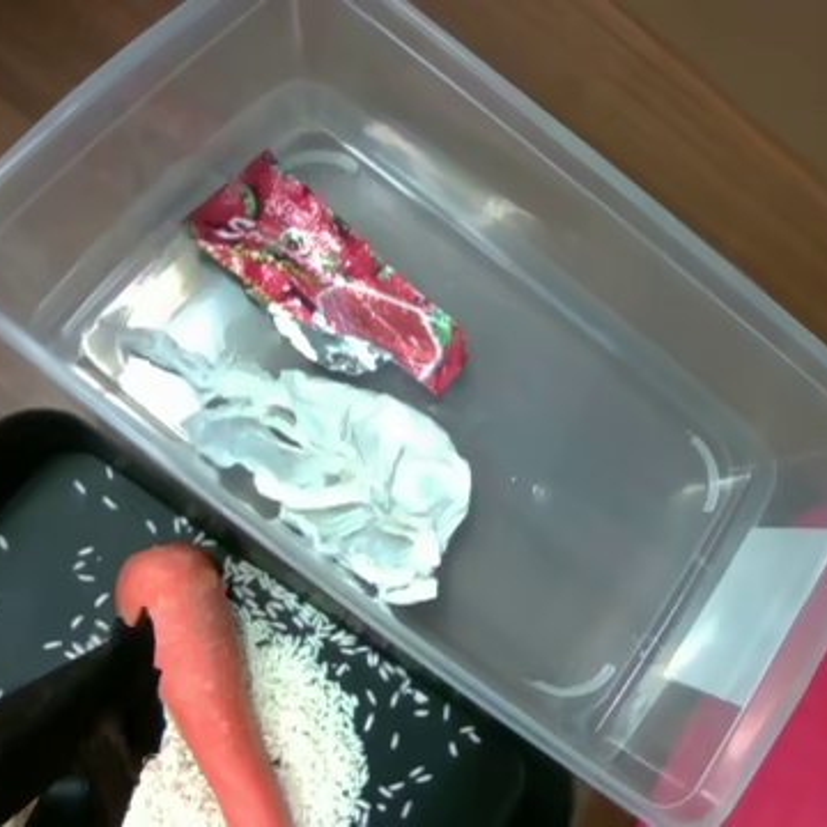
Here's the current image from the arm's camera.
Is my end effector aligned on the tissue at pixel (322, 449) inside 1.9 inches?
nope

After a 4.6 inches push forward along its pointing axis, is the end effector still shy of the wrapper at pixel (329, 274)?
yep

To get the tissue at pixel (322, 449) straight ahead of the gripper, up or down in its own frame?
down

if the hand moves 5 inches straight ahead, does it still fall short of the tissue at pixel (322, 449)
yep

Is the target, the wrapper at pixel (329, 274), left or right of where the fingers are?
left

